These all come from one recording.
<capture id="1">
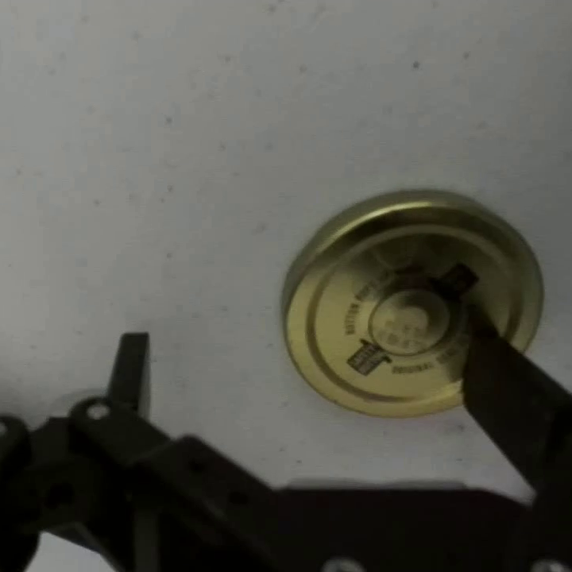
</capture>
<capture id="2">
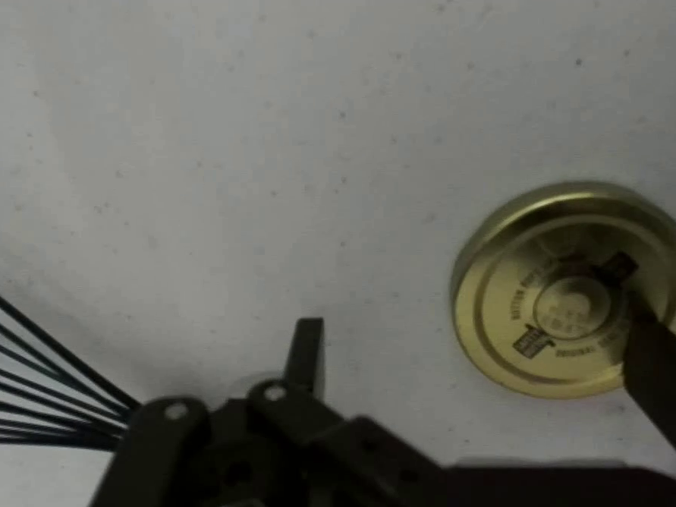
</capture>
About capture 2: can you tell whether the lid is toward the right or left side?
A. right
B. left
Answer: A
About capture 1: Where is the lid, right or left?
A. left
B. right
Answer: B
